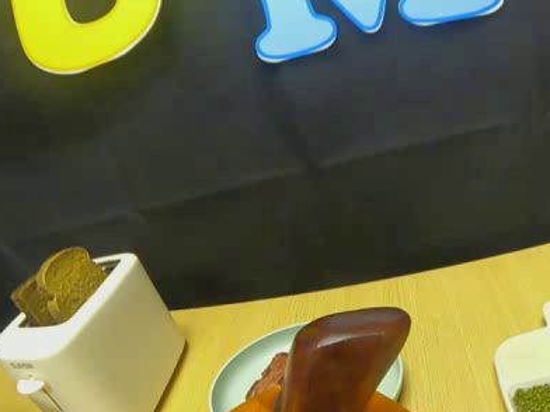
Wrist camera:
Input: In this picture, how far from the camera is the point at (366, 198)?
Output: 63.9 centimetres.
Input: Is the point at (439, 114) nearer to the point the photo was taken from than the point at (543, 300)?
Output: No.
Input: Estimate the true distance between the point at (87, 229) and the point at (246, 119).
Output: 35.8 centimetres.
